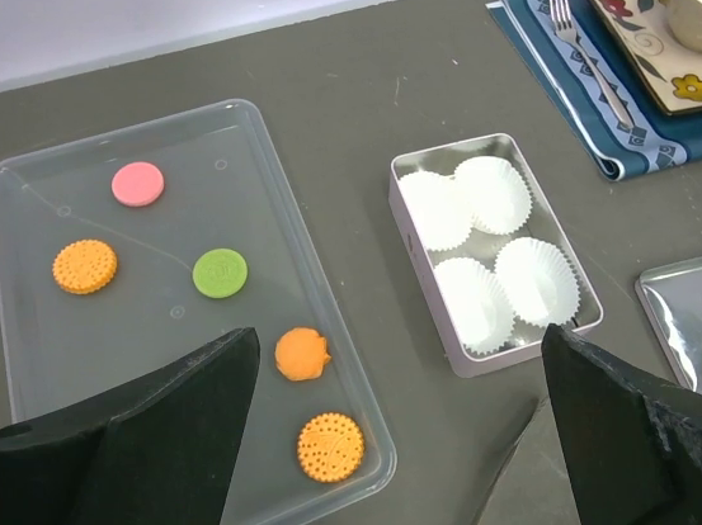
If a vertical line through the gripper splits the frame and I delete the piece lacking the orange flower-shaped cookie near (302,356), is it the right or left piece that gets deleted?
right
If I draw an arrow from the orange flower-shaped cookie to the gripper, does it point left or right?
right
